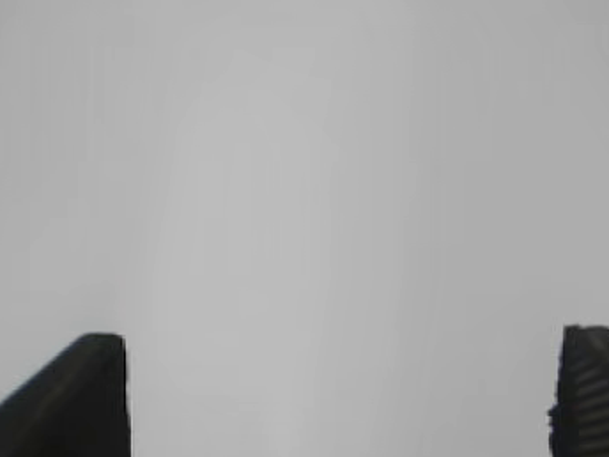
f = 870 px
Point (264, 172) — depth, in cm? 39.7 cm
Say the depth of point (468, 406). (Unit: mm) 346 mm
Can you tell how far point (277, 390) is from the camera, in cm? 35.1 cm
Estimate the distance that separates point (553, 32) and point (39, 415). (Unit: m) 0.387 m
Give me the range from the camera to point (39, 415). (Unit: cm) 9.5 cm
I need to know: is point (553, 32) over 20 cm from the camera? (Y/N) Y
